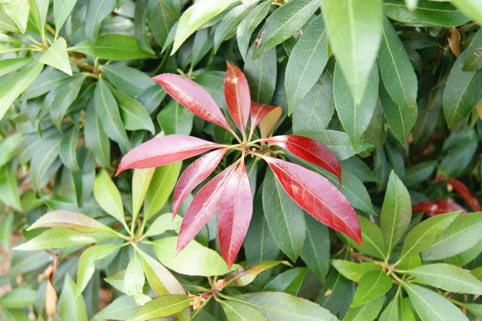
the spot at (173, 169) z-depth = 265 millimeters.
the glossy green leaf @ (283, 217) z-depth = 241 millimeters.
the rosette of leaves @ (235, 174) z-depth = 216 millimeters.
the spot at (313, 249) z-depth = 267 millimeters.
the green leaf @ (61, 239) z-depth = 266 millimeters.
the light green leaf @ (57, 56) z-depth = 216 millimeters.
